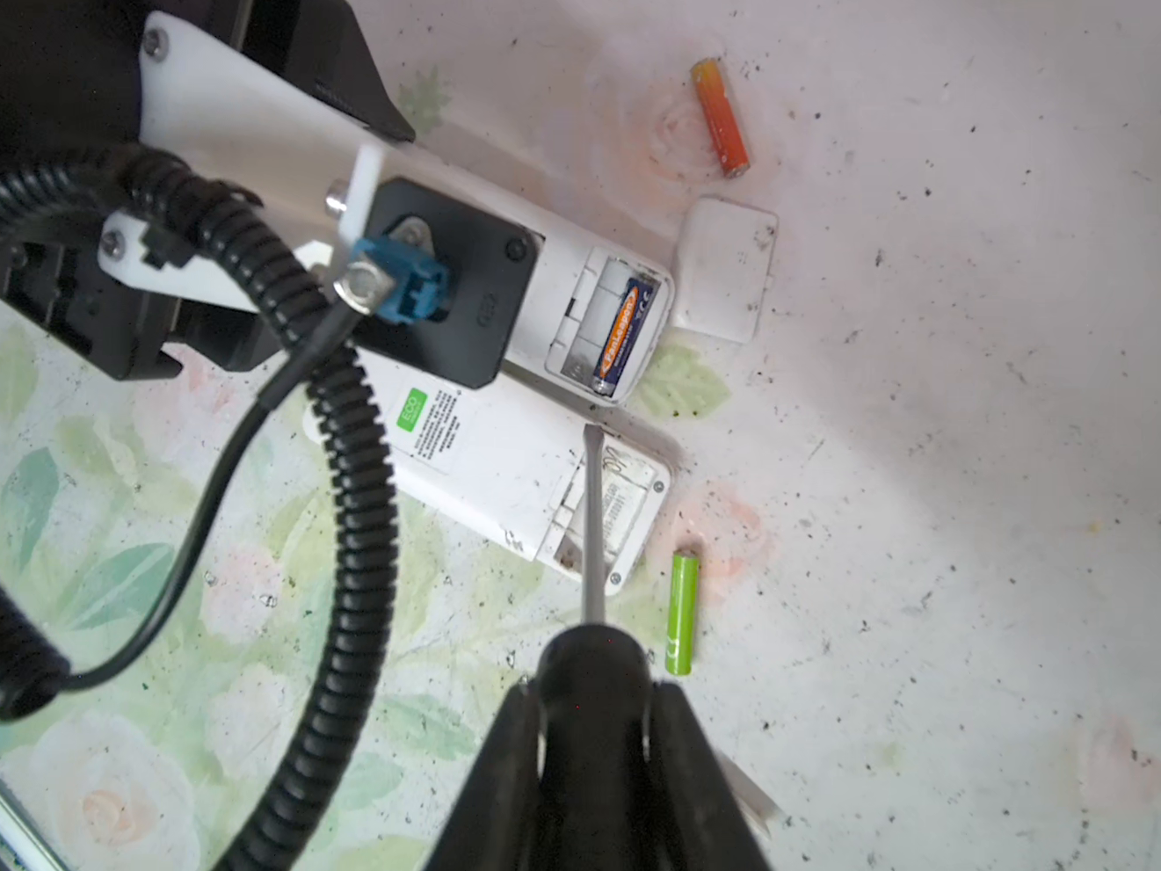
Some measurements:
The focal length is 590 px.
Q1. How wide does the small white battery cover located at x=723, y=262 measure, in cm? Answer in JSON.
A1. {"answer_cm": 3.6}

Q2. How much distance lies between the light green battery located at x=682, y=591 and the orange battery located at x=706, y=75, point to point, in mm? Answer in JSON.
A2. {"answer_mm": 187}

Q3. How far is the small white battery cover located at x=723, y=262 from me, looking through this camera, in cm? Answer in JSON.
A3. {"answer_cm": 23.1}

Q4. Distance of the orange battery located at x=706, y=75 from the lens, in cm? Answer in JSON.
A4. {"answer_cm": 22.9}

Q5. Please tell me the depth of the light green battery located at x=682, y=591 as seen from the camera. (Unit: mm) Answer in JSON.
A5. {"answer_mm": 227}

